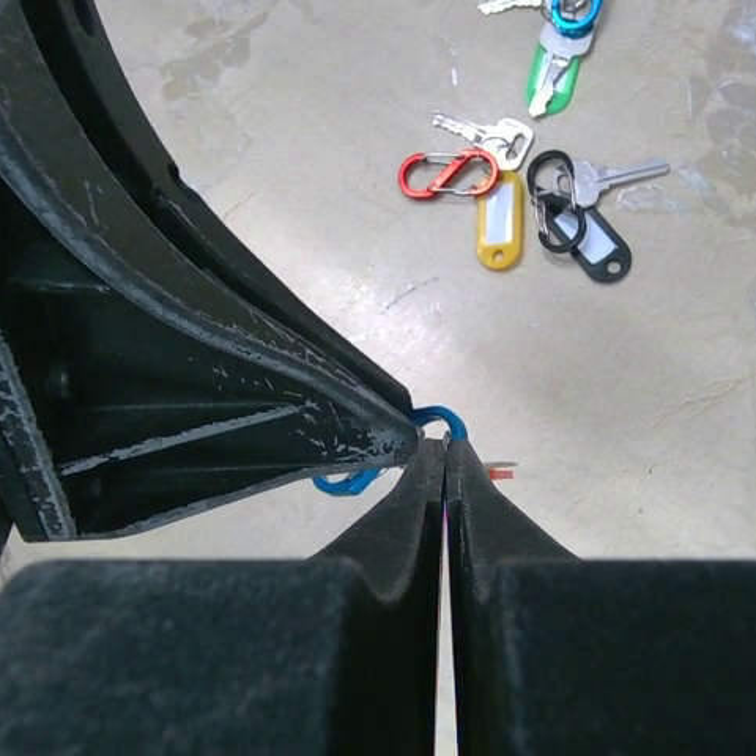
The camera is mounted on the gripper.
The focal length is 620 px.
Drag the yellow-tagged key at <500, 208> horizontally toward the nearest side edge of the frame. Which of its sides is at the front, right or left?
right

If the robot kept only the right half of the image, would the blue clip at <570, 27> still be visible?
yes

Which half of the photo would a careless crop have to discard to lose the blue clip at <570, 27>, left or right?
right

Is it true that the yellow-tagged key at <500, 208> is anywhere but the right half of the image?
no

